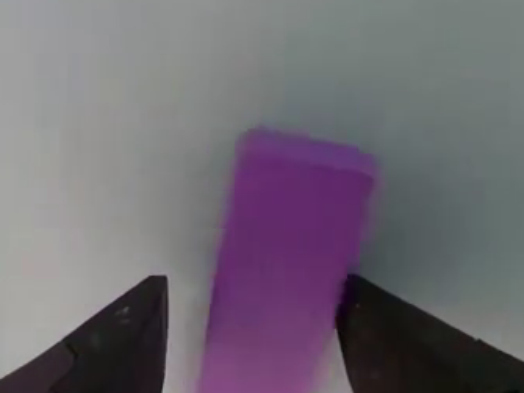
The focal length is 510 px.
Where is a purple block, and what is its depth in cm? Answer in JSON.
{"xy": [305, 179], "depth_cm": 9.0}
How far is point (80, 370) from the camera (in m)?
0.07
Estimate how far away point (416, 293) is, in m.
0.10
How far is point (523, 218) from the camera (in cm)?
8.4
